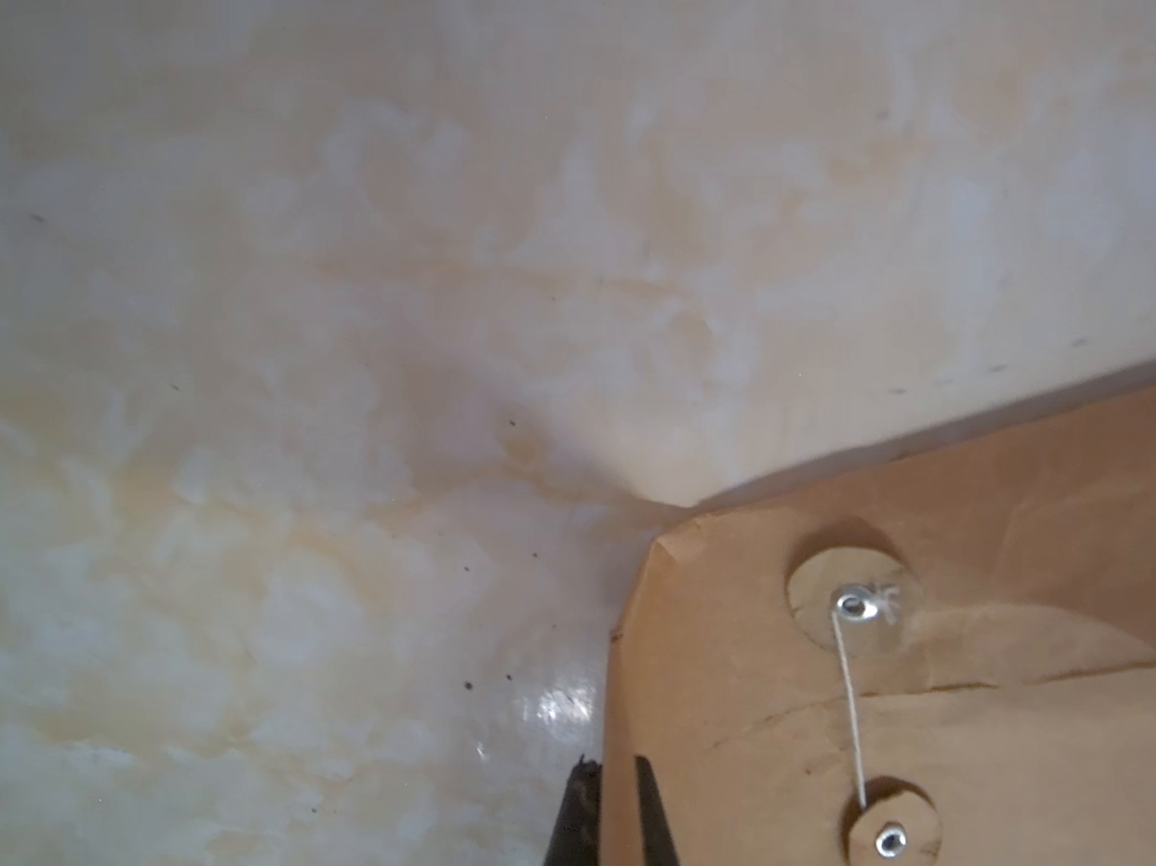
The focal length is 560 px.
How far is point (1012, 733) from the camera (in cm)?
11.4
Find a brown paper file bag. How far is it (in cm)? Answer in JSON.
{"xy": [1131, 695], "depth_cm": 11.0}
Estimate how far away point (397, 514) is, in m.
0.107
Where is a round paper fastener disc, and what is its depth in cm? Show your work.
Pixel: (892, 844)
Edges: (848, 860), (939, 822)
Size in the image = √((939 - 848)² + (860 - 822)²) = 99 px
Physical size ≈ 2.1 cm
Distance from the camera = focal length · physical size / size in the image = 560 · 2.1 / 99 = 11.9 cm
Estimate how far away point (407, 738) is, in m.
0.123
